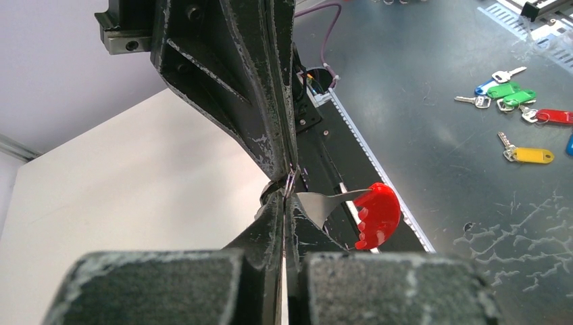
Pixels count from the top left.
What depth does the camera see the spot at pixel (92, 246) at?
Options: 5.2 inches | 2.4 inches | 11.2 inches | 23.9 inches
23.9 inches
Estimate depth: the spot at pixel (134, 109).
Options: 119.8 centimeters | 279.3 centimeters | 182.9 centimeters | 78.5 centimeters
78.5 centimeters
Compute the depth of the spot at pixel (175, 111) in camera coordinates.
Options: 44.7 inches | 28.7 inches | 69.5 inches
28.7 inches
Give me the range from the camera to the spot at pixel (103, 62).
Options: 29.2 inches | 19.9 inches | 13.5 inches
29.2 inches
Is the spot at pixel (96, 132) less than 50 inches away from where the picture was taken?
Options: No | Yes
Yes
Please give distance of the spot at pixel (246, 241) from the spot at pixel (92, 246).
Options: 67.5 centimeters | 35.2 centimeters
67.5 centimeters
